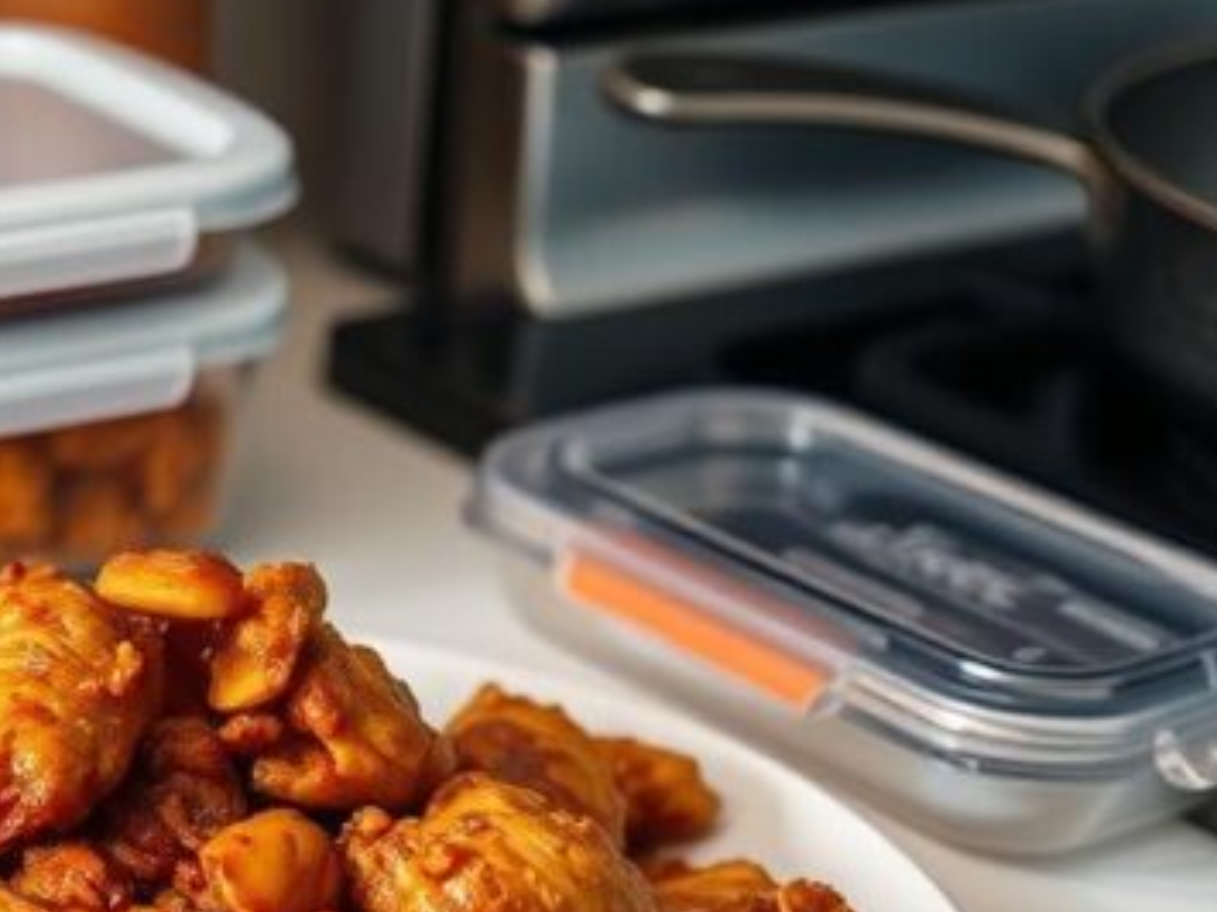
How far is the pan handle located at (831, 104) located from the clear plastic food container located at (903, 615)? A rough figure will do. Answer: roughly 6 inches
